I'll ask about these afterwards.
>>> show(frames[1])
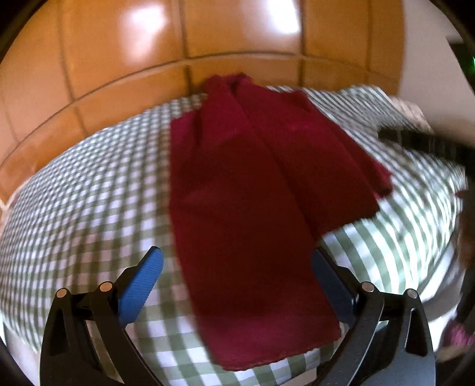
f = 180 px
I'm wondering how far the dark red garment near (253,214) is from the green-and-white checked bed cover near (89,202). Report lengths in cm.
24.1 centimetres
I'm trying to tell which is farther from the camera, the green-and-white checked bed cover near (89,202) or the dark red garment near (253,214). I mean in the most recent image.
the green-and-white checked bed cover
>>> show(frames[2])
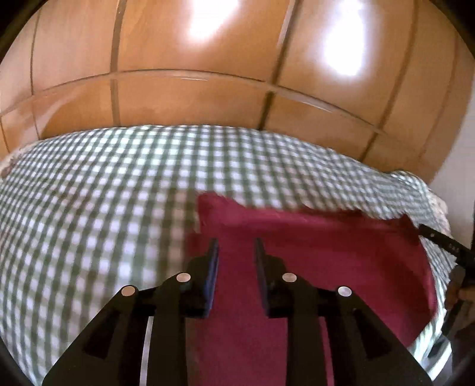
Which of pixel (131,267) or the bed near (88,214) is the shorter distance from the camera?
pixel (131,267)
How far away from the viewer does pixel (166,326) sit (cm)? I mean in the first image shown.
10.4 centimetres
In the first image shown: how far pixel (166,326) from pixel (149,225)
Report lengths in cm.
10.6 centimetres
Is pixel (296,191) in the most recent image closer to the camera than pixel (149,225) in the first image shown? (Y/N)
N
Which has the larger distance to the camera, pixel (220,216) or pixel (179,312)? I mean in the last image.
pixel (220,216)
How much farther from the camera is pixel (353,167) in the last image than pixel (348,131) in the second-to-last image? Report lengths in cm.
10.8 centimetres
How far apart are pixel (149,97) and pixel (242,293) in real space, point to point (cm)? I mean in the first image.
55.6 centimetres
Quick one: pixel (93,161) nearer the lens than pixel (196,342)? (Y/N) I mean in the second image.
N
